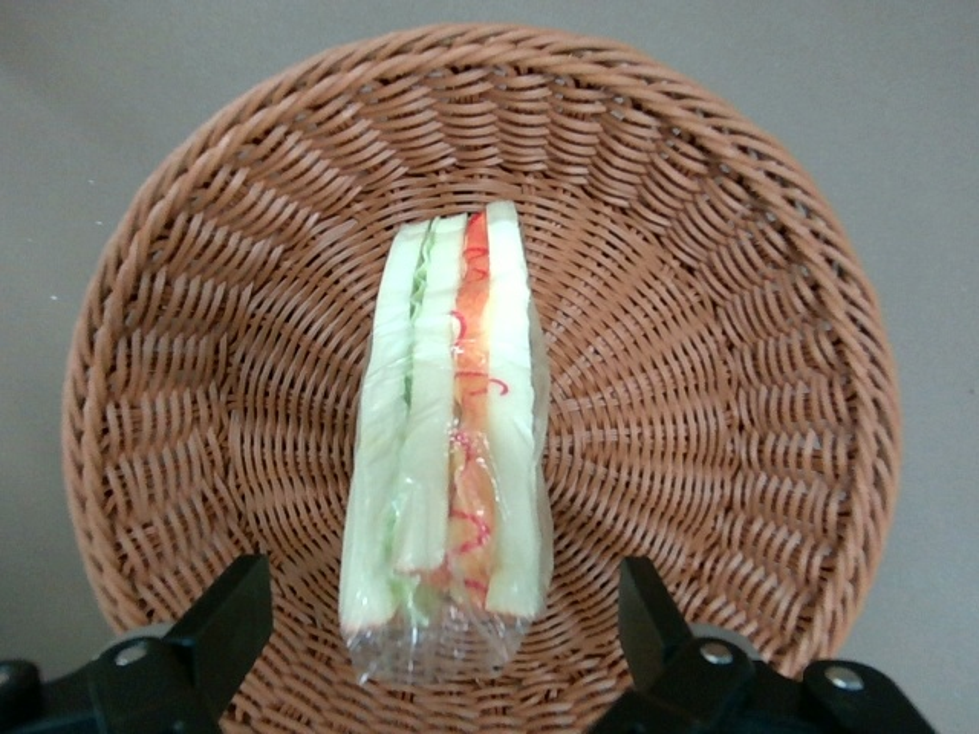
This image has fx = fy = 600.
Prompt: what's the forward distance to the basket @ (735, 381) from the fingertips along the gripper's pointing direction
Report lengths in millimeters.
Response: 88mm

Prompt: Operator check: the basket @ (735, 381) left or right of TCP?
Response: right

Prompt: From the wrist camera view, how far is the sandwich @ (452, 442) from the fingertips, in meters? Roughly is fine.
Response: 0.03m

